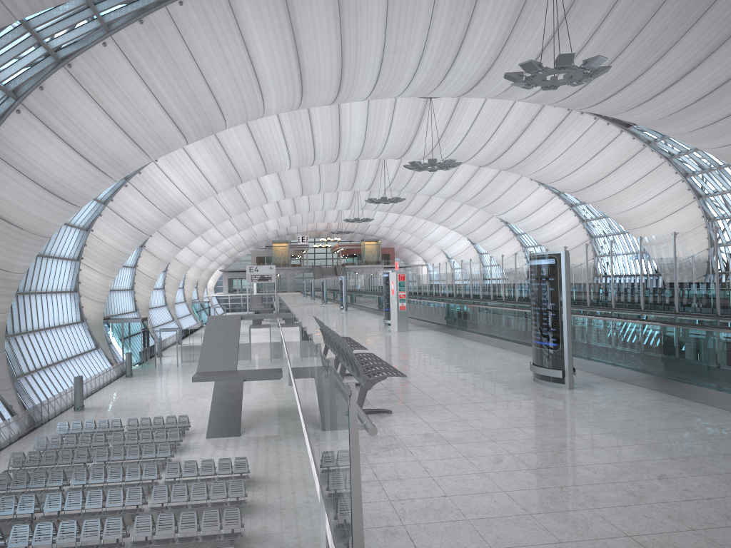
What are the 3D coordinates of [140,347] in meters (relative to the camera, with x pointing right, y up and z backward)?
(-18.38, -6.05, -51.82)

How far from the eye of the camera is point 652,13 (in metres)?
28.3

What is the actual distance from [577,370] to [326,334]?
4.20 metres

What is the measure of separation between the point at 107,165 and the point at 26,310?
12421mm

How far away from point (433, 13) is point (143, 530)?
22852 mm

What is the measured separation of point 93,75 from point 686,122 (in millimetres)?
30813

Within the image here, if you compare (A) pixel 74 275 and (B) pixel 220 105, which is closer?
(B) pixel 220 105

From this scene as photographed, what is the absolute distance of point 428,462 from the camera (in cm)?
530

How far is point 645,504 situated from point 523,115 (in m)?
45.0

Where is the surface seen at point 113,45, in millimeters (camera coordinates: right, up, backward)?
(-9725, 8817, -24396)

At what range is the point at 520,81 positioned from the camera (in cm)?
2480

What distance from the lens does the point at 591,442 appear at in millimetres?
5814

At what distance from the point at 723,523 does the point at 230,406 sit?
27643 millimetres

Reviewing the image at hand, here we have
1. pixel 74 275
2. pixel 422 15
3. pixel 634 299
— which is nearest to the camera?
pixel 634 299

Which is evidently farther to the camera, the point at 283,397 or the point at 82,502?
the point at 283,397

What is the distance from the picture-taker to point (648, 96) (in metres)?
33.9

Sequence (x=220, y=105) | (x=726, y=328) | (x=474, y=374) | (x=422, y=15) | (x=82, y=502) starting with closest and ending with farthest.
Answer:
(x=726, y=328) < (x=474, y=374) < (x=82, y=502) < (x=422, y=15) < (x=220, y=105)

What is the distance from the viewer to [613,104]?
117 feet

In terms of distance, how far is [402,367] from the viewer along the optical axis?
11171mm

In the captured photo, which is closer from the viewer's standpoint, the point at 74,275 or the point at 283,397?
the point at 283,397

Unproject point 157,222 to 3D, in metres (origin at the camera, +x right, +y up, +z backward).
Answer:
(-15.83, 3.88, -48.16)

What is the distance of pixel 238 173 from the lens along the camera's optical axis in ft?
157

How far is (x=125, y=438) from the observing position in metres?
25.3
